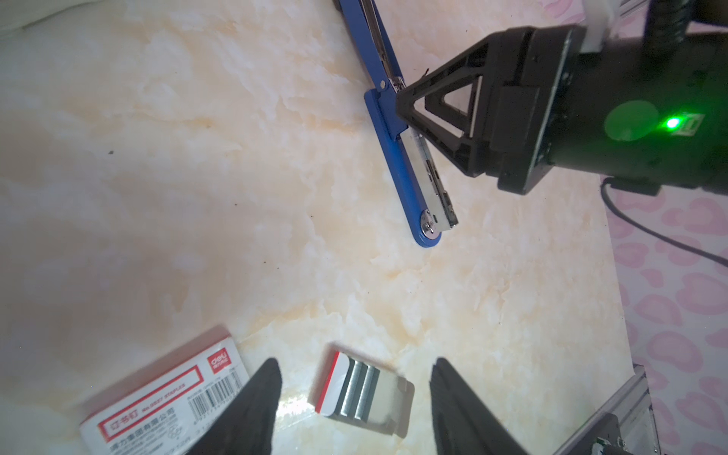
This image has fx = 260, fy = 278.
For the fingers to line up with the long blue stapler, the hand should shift 6.6 cm right.
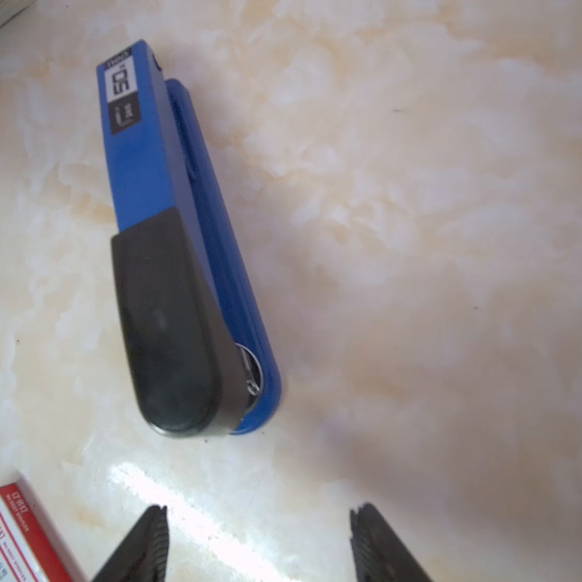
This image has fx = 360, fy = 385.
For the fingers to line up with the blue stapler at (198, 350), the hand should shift 1.5 cm left.
